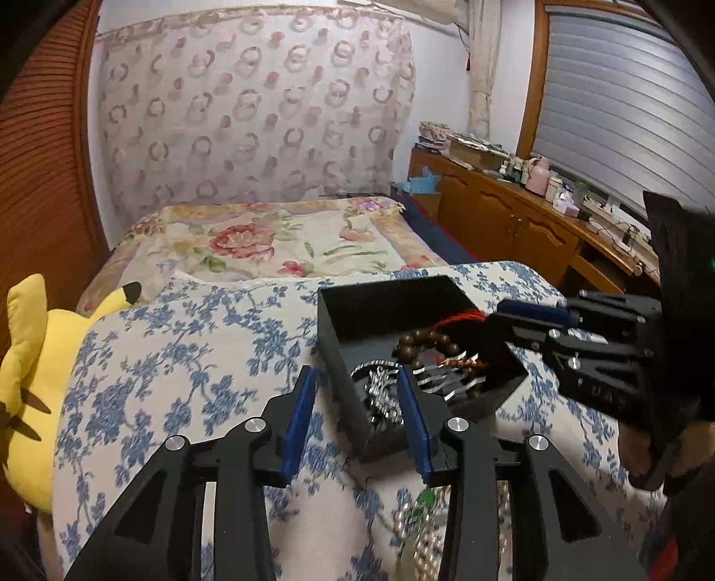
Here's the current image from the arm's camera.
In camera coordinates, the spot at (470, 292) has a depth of 0.34 m.
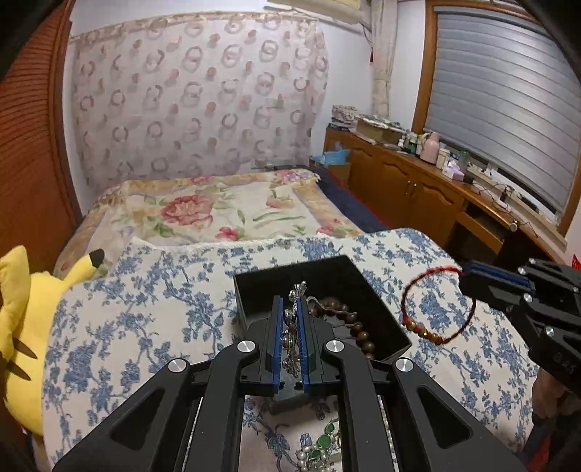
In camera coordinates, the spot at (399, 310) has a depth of 0.26 m.
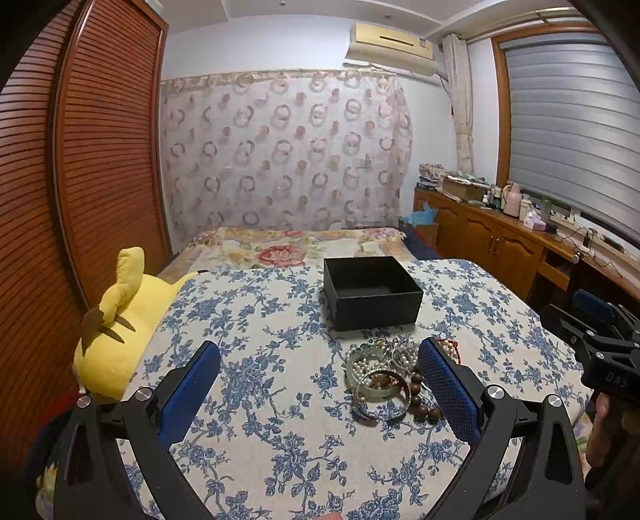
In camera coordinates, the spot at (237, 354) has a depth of 0.30 m.
